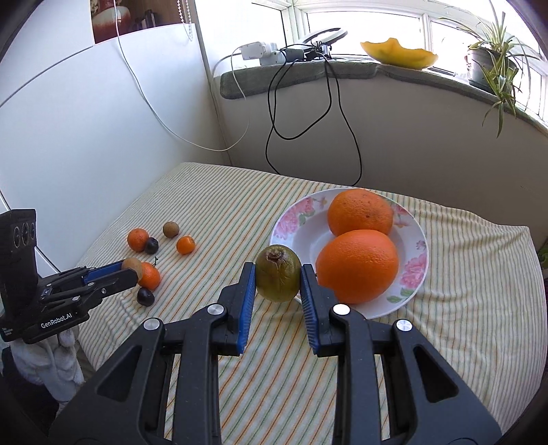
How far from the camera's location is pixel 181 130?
1.612 ft

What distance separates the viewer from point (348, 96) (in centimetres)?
38.3

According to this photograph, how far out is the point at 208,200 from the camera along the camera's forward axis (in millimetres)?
360

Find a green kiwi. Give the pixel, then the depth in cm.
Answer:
[278,278], 10.7 cm

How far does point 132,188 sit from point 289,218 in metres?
0.39

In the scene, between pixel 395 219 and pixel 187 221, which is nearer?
pixel 395 219

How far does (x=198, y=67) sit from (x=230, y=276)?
56.4 centimetres

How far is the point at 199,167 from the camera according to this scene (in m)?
0.46

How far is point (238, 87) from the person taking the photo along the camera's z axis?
1.564 ft

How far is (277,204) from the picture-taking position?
1.051ft

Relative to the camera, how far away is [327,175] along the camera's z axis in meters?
0.55

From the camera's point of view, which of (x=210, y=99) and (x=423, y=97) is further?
(x=210, y=99)

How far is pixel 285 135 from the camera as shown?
1.720 feet

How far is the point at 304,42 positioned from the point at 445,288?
0.97 metres

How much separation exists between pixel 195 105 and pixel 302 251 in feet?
1.67

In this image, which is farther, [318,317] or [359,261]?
[359,261]

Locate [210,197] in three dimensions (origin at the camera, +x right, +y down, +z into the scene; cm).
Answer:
(-11.4, -3.4, 36.4)

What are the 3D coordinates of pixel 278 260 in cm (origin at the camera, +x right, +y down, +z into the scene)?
(0.2, 2.3, 11.0)
